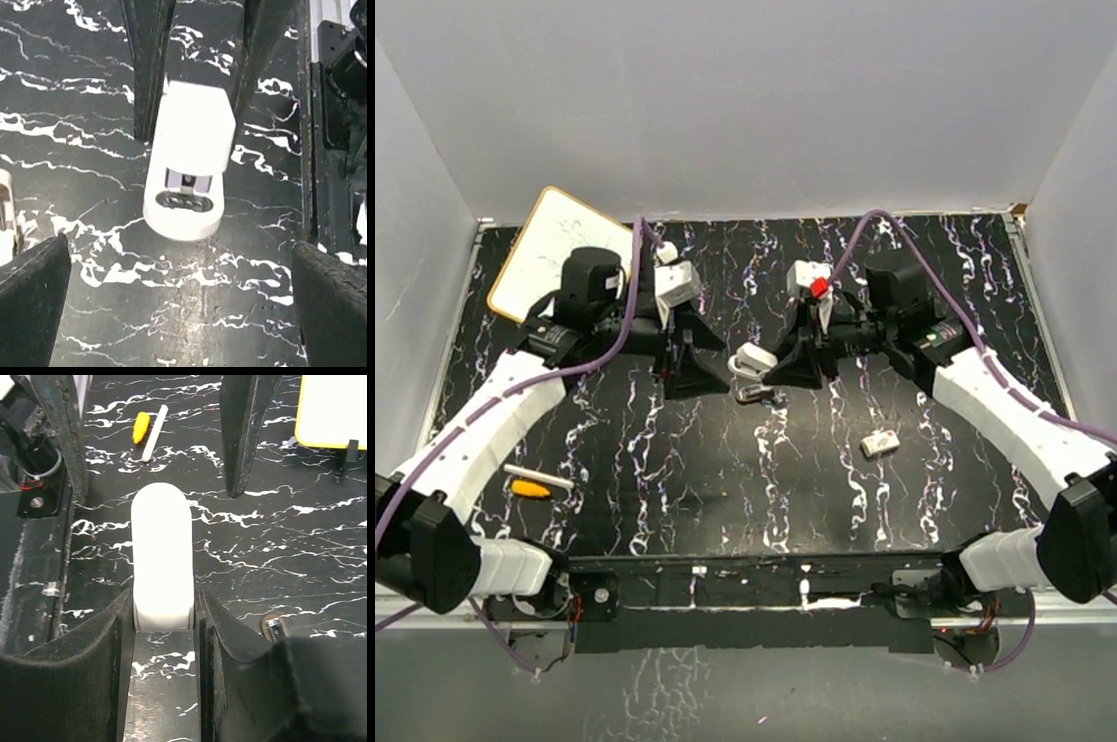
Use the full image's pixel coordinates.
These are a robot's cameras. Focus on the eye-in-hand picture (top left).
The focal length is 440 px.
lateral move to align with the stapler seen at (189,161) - right: 0.4cm
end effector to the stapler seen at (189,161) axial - 0.9cm
